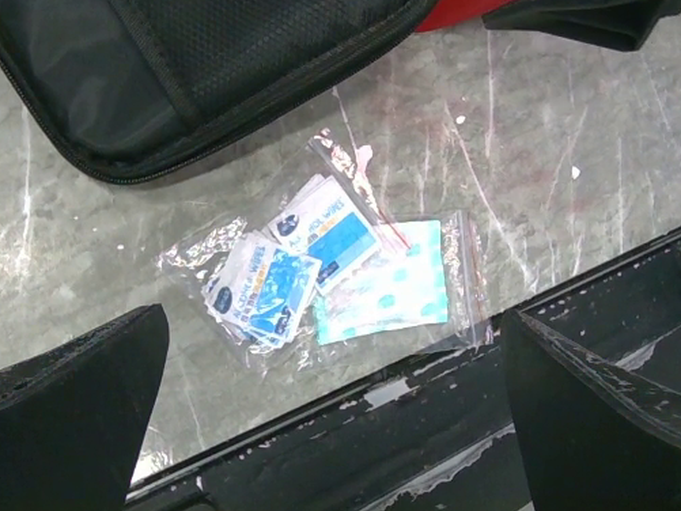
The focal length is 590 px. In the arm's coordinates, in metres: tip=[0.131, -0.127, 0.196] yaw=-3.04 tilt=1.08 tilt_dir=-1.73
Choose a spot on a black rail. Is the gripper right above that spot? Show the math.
Black rail: at (461, 415)
Spot straight below the gripper: (194, 323)
Gap right in the image ≈ 0.173 m
Gap up in the image ≈ -0.056 m
Image right, in the arm's axes = (cos(yaw), sin(yaw)) = (cos(-3.04), sin(-3.04)) = (-0.995, -0.101)
Image up, in the arm's axes = (-sin(yaw), cos(yaw)) = (0.101, -0.995)
Move = gap right * image right + gap up * image up = 0.173 * (-0.995, -0.101) + (-0.056) * (0.101, -0.995) = (-0.178, 0.038) m
Target = tip + move = (0.131, -0.127) + (-0.178, 0.038) = (-0.047, -0.089) m
Length of the move = sqrt((-0.178)^2 + 0.038^2) = 0.182 m
Lined up (within 0.02 m)? 0.182 >= 0.02, so no
